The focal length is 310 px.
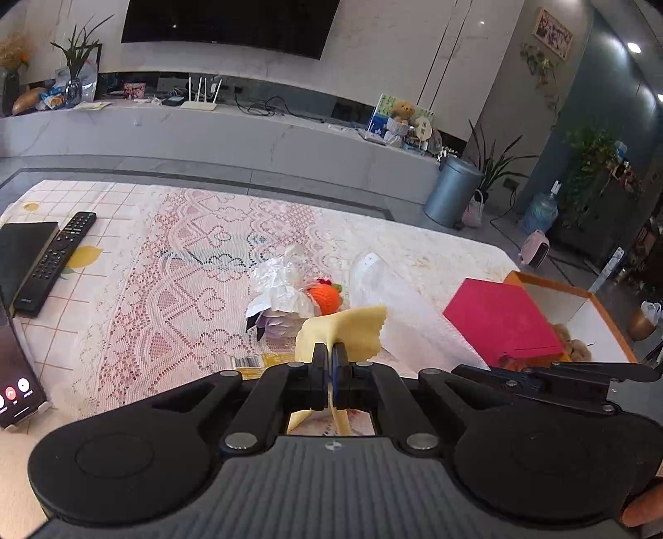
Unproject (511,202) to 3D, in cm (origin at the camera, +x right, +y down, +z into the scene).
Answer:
(154.5, -67.6, 231.9)

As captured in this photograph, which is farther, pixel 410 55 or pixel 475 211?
pixel 475 211

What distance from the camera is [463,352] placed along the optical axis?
215mm

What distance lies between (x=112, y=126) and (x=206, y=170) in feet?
2.23

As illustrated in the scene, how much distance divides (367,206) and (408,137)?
57.1 centimetres

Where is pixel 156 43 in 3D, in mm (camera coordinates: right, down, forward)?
(-1030, -1377, 1177)

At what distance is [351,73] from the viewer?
153.9cm

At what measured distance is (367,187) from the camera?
1814 millimetres

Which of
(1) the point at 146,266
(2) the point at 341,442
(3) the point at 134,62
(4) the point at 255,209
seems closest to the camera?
(2) the point at 341,442

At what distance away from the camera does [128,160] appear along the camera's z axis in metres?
1.39

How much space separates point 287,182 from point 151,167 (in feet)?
2.55

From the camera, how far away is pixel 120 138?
4.361ft

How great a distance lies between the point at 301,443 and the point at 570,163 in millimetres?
3103

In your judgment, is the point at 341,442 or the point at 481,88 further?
the point at 481,88

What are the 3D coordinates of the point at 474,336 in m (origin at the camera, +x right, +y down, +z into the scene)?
(0.155, 0.061, 0.315)

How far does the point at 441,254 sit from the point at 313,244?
0.912 ft

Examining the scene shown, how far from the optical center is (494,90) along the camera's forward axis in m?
1.67

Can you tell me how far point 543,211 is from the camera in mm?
2140

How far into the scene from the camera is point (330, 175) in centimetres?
173.2

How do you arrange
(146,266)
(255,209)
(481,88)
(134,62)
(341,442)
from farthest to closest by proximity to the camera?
(481,88), (134,62), (255,209), (146,266), (341,442)

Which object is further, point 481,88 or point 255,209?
point 481,88

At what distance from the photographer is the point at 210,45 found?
50.24 inches

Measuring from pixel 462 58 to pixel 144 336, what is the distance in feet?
7.15
